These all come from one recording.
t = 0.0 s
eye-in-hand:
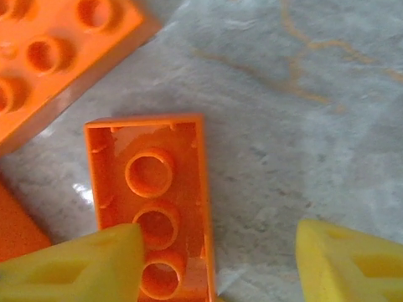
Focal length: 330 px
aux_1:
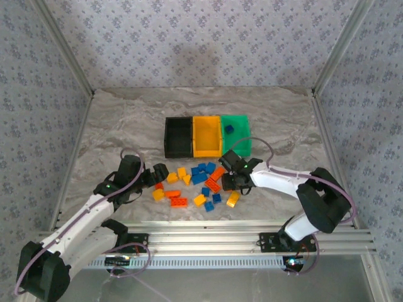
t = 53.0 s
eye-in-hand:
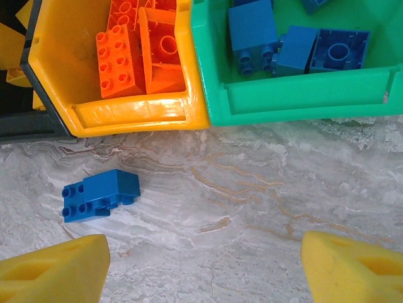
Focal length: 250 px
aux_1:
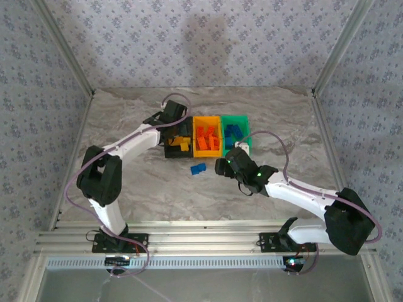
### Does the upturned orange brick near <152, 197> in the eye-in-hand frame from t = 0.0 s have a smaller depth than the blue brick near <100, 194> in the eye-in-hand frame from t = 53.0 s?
Yep

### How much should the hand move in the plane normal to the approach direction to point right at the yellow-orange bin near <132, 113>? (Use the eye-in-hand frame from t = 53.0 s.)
53 millimeters to the left, 19 millimeters up

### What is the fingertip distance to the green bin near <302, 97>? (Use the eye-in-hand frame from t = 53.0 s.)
About 107 millimeters

